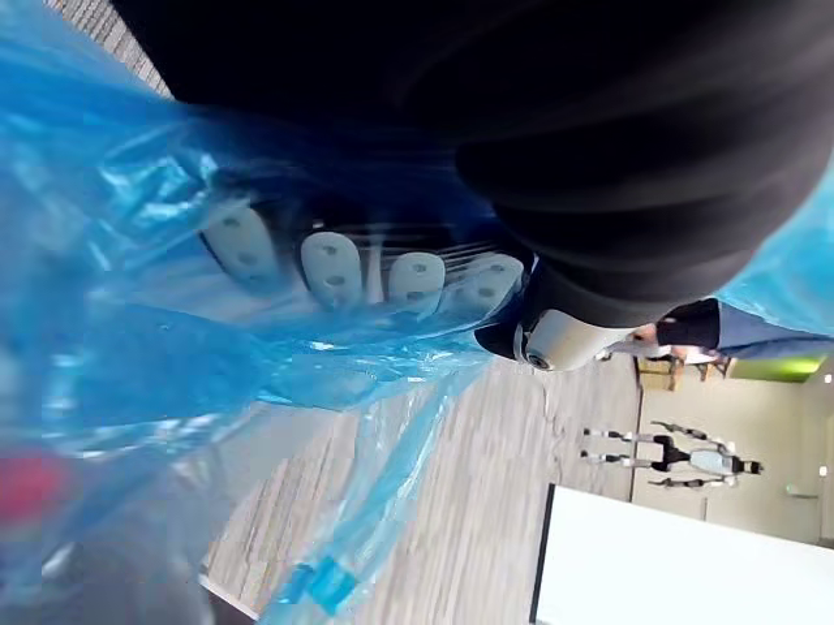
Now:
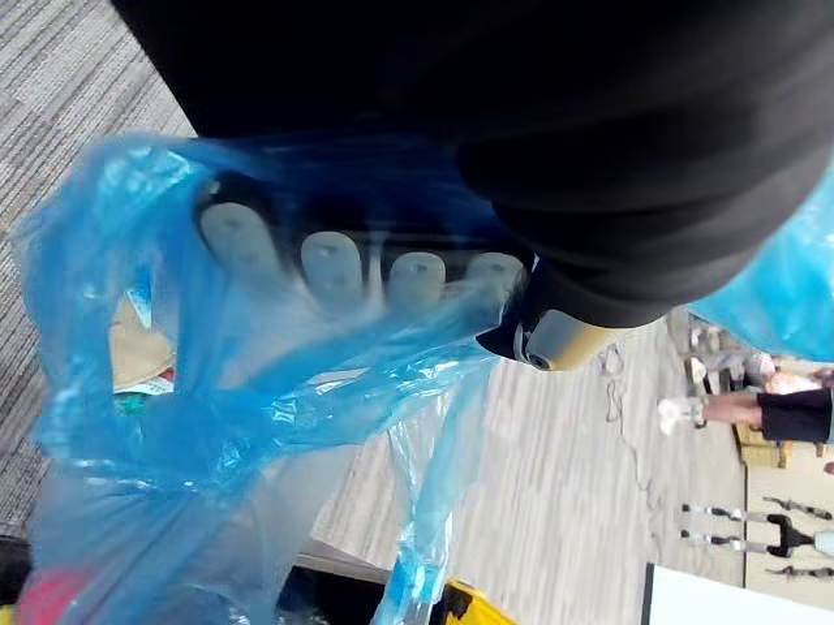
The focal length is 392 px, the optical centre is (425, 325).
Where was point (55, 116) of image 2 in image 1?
out of view
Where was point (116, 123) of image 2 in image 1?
out of view
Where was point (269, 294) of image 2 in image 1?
moved
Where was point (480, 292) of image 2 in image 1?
moved
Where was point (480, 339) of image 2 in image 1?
on the gripper
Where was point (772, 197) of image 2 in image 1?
on the gripper
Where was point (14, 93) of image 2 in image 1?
out of view
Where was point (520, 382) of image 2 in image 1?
hidden
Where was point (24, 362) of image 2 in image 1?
out of view
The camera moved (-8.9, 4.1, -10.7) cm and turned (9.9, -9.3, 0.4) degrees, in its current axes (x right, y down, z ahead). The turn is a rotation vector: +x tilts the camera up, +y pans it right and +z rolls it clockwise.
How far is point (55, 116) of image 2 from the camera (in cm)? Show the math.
Match in image 1: out of view, so can't triangulate
Estimated depth ≈ 52.4 cm
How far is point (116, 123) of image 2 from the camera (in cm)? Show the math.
Match in image 1: out of view, so can't triangulate
Estimated depth ≈ 57.0 cm
